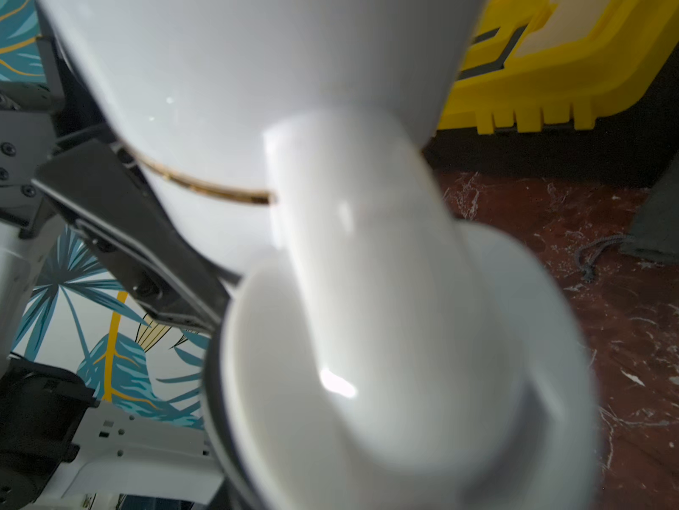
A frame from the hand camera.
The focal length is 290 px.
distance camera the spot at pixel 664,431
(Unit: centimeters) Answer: 24.7 centimeters.
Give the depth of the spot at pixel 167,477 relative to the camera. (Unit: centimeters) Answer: 29.2 centimeters.
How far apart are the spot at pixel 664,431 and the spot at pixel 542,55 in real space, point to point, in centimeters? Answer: 32.0 centimeters.
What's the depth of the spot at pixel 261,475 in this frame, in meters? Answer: 0.034 meters.
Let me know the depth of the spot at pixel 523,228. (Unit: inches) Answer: 16.1 inches.
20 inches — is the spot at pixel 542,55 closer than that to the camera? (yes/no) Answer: Yes.
